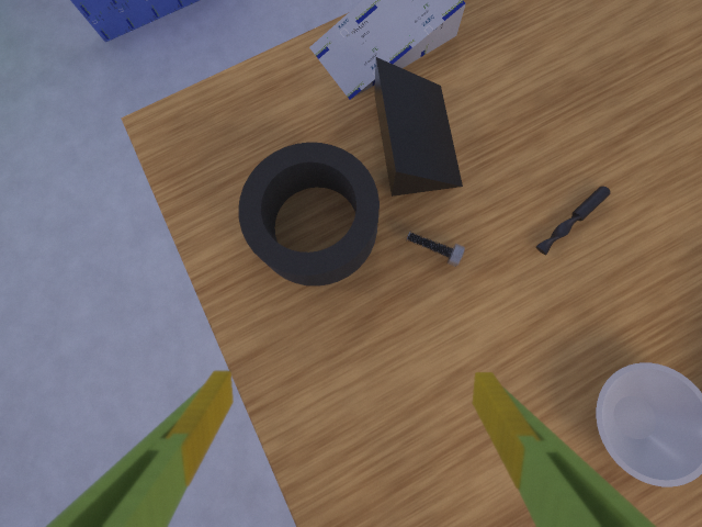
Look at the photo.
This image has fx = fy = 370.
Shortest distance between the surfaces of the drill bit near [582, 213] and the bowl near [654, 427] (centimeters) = 10
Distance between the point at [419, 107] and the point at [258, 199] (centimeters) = 17
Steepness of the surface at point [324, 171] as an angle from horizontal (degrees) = 90
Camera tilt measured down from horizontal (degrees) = 77
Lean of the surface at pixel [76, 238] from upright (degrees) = 90
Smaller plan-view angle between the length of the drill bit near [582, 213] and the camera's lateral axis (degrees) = 41
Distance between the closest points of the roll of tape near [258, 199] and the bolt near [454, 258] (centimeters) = 3
